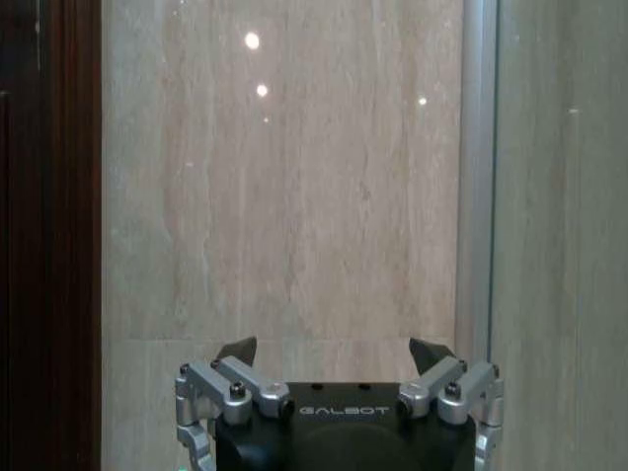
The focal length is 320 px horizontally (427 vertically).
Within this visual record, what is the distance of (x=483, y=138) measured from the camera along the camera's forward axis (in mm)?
437

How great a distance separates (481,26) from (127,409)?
62.8 centimetres

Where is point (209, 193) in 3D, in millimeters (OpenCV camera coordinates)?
(-141, -43, 438)

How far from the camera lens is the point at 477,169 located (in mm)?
437

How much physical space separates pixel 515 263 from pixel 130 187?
55.0 centimetres

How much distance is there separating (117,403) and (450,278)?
0.483 meters

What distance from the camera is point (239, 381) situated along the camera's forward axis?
134mm

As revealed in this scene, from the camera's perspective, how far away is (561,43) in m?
0.489

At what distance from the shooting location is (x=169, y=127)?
17.00 inches

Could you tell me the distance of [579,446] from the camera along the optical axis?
18.86 inches

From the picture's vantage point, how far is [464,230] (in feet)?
1.476

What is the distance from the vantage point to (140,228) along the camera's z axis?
0.429 m

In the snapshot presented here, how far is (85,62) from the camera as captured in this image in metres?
0.400

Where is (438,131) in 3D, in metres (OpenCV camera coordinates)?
(0.186, -0.115, 0.470)

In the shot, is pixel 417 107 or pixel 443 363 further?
pixel 417 107

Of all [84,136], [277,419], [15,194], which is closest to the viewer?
[277,419]

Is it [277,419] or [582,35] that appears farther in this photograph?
[582,35]

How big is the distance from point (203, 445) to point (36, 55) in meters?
0.594

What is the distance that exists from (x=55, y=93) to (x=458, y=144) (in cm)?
54.2

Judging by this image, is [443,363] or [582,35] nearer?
[443,363]

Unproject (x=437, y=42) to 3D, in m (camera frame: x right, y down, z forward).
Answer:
(0.184, -0.214, 0.471)

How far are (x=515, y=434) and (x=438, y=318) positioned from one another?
0.580ft

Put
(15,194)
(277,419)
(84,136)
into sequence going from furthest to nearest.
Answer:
(15,194), (84,136), (277,419)
